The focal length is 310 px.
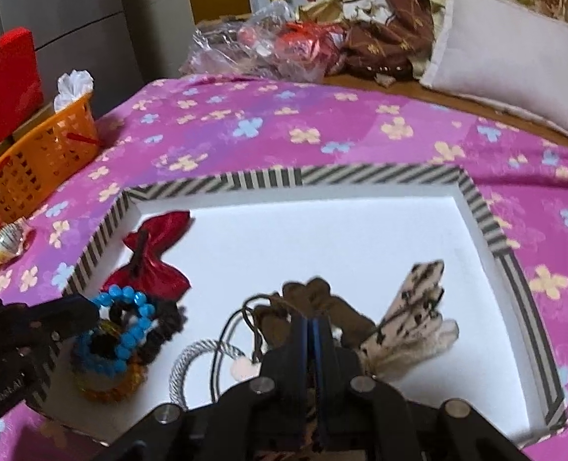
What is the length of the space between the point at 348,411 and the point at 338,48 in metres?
0.785

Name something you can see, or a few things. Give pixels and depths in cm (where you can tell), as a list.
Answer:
- red bow clip [154,254]: 24.4 cm
- amber bracelet [111,386]
- orange basket [30,165]
- blue bead bracelet [129,339]

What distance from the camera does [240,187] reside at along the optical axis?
0.896 ft

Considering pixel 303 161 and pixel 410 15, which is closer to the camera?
pixel 303 161

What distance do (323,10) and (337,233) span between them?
2.561 feet

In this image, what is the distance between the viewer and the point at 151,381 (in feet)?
0.563

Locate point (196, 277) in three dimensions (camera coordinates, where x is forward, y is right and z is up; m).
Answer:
(0.231, -0.069, -0.036)

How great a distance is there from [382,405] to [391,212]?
20.7 centimetres

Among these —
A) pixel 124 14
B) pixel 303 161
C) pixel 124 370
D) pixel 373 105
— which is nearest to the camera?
pixel 124 370

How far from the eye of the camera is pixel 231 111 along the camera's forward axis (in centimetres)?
49.1

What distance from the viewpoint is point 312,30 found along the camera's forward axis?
67.6 cm

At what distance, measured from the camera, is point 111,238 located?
0.256 m

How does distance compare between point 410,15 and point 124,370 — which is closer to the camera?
point 124,370

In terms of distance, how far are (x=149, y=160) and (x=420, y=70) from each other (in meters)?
0.606

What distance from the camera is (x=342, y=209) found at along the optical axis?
0.856ft

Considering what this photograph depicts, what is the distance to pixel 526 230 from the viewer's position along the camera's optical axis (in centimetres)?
21.4

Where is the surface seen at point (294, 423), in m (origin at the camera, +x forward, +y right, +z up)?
(0.066, 0.002, -0.049)

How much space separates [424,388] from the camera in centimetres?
14.5
